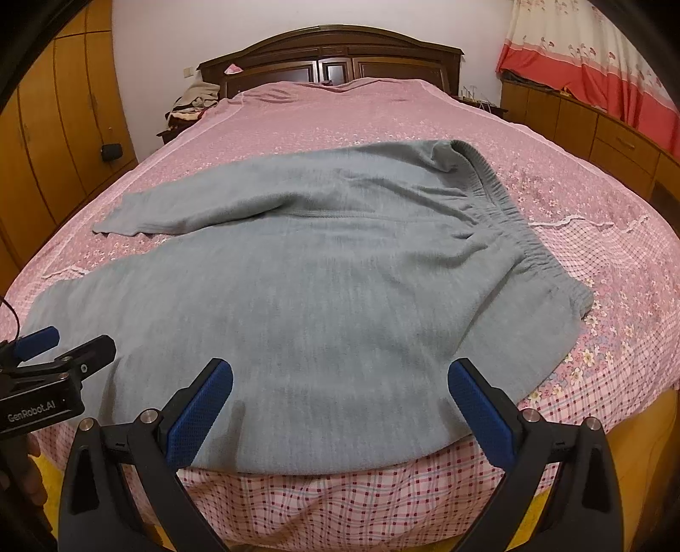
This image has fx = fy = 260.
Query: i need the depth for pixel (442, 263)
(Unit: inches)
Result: 6.5 inches
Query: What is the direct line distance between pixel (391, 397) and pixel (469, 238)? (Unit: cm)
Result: 13.4 centimetres
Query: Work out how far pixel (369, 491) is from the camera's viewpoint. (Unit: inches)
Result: 3.5 inches
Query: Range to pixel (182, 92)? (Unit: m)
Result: 1.485 metres
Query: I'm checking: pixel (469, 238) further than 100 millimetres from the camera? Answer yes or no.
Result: yes
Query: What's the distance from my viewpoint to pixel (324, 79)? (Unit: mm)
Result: 1506 millimetres
